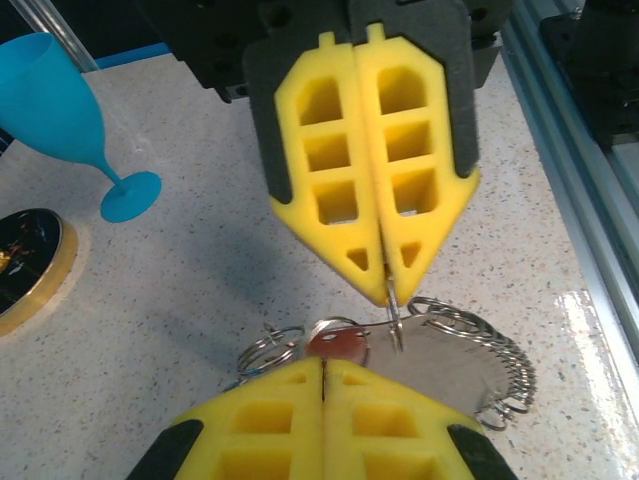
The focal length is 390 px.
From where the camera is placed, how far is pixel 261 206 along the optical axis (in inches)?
14.80

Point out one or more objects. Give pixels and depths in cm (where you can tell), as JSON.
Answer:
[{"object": "keyring", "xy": [514, 365]}, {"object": "cyan plastic goblet", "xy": [51, 99], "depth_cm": 30.9}, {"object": "small metal keys", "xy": [337, 344]}]

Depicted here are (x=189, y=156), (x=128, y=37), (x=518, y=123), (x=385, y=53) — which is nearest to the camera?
(x=385, y=53)

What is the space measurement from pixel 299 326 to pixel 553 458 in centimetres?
17.2

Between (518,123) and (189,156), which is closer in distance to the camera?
(518,123)

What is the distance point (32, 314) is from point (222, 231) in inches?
7.77

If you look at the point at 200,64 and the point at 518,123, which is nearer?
the point at 200,64

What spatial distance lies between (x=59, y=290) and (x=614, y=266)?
0.472 meters

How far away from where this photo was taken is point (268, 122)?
90 millimetres

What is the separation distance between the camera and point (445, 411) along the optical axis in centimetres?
6.7

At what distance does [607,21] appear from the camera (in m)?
0.313

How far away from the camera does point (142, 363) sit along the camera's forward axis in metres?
0.306

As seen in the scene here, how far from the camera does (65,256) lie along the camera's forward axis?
15.32 inches

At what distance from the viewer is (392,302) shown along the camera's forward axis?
0.096 meters

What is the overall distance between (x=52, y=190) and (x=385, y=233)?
1.751 ft

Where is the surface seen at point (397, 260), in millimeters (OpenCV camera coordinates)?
(19, 5, 93)

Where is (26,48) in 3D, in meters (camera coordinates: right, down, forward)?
(-0.253, -0.164, 0.332)

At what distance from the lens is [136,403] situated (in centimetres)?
28.7
